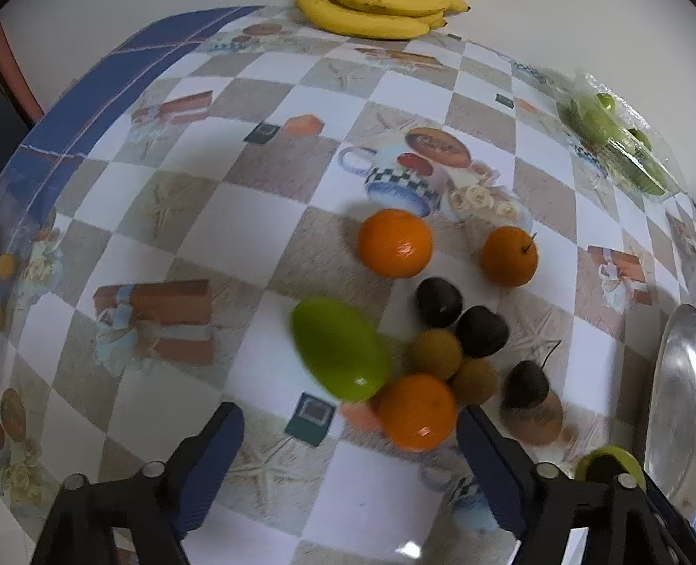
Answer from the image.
> Is the point at [265, 497] more remote from the camera than the point at [106, 272]?
Options: No | Yes
No
> Give me the range from the camera to the point at [582, 249].
Options: 30.4 centimeters | 19.9 centimeters | 13.1 centimeters
19.9 centimeters
> Looking at this photo, what's the depth of the point at [401, 360]?
Options: 16.2 centimeters | 61.2 centimeters | 31.5 centimeters
16.2 centimeters
